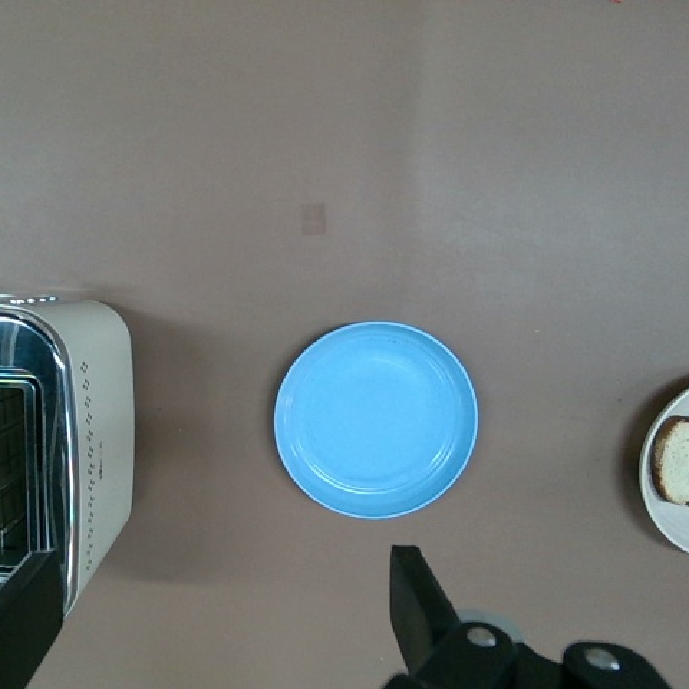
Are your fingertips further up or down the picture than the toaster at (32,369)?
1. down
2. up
1
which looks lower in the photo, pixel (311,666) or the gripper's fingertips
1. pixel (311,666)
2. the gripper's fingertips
1
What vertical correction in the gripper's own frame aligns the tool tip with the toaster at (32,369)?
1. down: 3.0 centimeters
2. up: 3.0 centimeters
2
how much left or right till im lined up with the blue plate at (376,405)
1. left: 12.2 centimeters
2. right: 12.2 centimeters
2
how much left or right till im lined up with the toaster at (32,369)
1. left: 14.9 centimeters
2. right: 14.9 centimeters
1
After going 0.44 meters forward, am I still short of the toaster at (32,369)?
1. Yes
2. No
2
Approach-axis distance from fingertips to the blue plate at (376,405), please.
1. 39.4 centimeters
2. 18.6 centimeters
1
